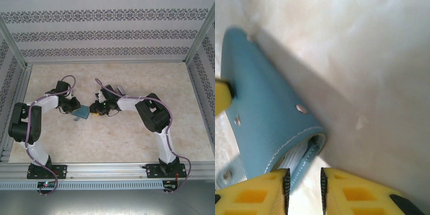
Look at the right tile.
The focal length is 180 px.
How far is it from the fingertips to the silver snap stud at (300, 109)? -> Approx. 0.036 m
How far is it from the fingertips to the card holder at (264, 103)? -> Approx. 0.044 m
